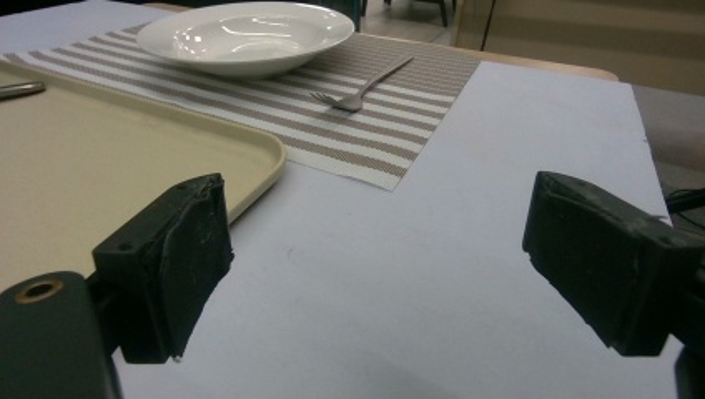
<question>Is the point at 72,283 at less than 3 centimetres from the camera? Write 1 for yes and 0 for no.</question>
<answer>0</answer>
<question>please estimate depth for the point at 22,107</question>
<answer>29.5 centimetres</answer>
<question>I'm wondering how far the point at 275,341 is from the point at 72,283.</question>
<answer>9.7 centimetres</answer>
